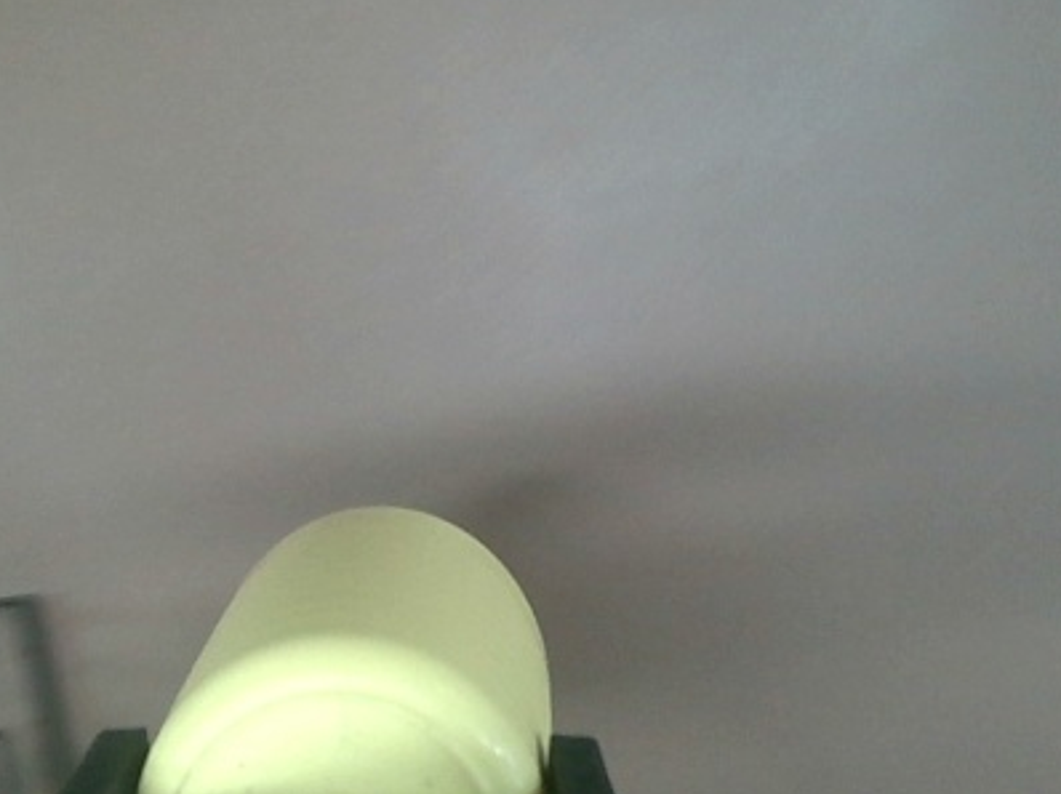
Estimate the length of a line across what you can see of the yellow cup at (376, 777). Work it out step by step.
Physical span ≈ 5.2 cm
Opposite edges: (144, 769), (538, 784)
Span in pixels = √((538 - 144)² + (784 - 769)²) = 394 px
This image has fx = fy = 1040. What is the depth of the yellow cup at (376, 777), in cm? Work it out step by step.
Depth = focal length · physical span / span in pixels = 1040 · 5.2 / 394 = 13.7 cm
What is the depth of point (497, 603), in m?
0.177
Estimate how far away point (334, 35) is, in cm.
37.7
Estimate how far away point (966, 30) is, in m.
0.341
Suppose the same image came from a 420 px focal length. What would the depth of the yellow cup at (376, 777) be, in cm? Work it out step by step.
Depth = focal length · physical span / span in pixels = 420 · 5.2 / 394 = 5.5 cm
